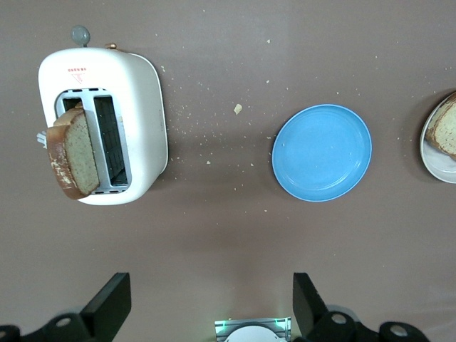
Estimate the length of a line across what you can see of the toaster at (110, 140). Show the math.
Actual size ≈ 23.9 cm
Edge pixels: (87, 31), (124, 202)
Size in pixels = √((124 - 87)² + (202 - 31)²) = 175 px
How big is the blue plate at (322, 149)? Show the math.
Actual size ≈ 19.7 cm
Edge pixels: (272, 152), (370, 152)
Size in pixels = 370 - 272 = 98 px
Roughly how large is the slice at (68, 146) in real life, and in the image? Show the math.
Actual size ≈ 10.8 cm
Edge pixels: (62, 115), (80, 198)
Size in pixels = √((80 - 62)² + (198 - 115)²) = 85 px
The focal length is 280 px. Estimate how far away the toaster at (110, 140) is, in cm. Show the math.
Depth = focal length × actual size / size in pixels = 280 × 23.9 / 175 = 38.2 cm
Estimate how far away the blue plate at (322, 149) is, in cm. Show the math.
Depth = focal length × actual size / size in pixels = 280 × 19.7 / 98 = 56.3 cm
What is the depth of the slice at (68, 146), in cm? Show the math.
Depth = focal length × actual size / size in pixels = 280 × 10.8 / 85 = 35.6 cm
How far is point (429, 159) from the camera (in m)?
0.57
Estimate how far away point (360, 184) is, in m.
0.59
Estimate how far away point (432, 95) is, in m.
0.54
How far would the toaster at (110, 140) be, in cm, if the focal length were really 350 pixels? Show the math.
Depth = focal length × actual size / size in pixels = 350 × 23.9 / 175 = 47.8 cm
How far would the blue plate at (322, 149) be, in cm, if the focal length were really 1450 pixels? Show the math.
Depth = focal length × actual size / size in pixels = 1450 × 19.7 / 98 = 291.5 cm
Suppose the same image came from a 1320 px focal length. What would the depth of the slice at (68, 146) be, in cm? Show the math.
Depth = focal length × actual size / size in pixels = 1320 × 10.8 / 85 = 167.7 cm
